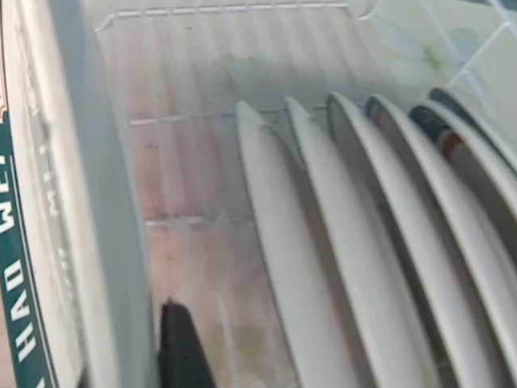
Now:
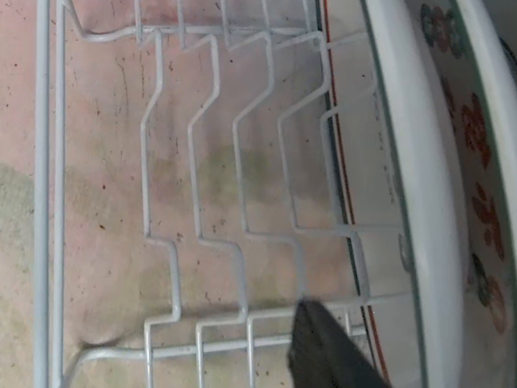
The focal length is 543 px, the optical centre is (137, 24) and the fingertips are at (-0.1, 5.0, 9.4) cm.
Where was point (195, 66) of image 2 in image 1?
[186, 253]
